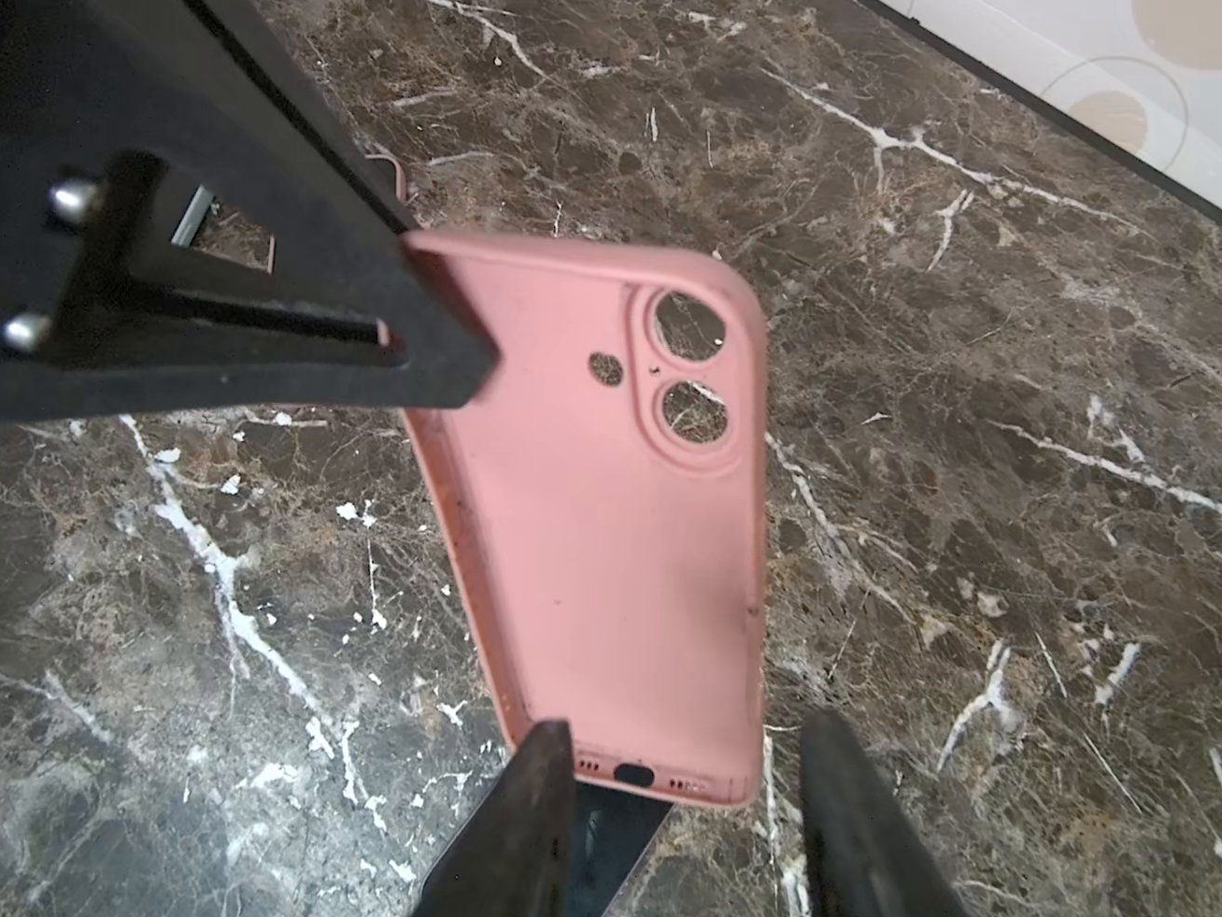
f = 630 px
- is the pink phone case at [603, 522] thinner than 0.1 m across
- yes
